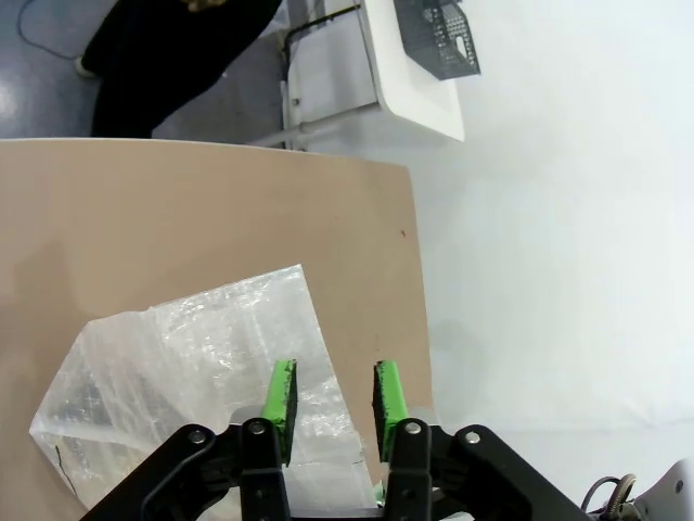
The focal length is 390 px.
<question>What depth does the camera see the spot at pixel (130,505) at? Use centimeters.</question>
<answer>6.7 centimeters</answer>
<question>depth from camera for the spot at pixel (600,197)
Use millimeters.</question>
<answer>1184 millimeters</answer>
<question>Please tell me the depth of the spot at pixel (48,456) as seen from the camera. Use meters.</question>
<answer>0.232 meters</answer>
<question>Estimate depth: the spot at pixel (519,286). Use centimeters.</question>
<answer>138.2 centimeters</answer>
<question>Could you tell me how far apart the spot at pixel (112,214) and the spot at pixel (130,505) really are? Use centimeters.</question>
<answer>32.6 centimeters</answer>
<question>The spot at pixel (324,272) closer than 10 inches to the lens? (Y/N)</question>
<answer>N</answer>
